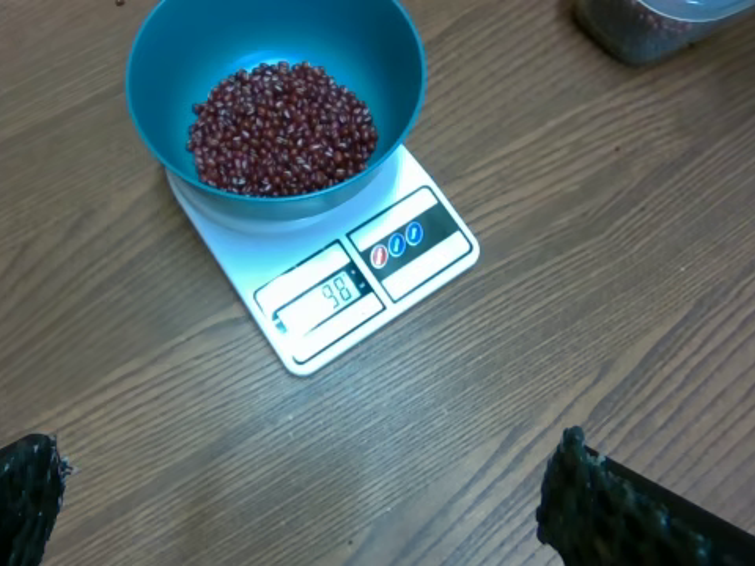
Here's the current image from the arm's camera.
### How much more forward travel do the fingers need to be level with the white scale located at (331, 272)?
0.232 m

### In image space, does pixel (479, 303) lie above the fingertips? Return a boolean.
True

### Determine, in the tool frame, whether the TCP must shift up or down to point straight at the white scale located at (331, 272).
Down

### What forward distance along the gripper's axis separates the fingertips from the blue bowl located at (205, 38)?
0.290 m

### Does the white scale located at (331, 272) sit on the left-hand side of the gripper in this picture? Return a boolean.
False

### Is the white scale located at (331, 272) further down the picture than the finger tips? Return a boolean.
False

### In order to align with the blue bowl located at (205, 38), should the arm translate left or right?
Left

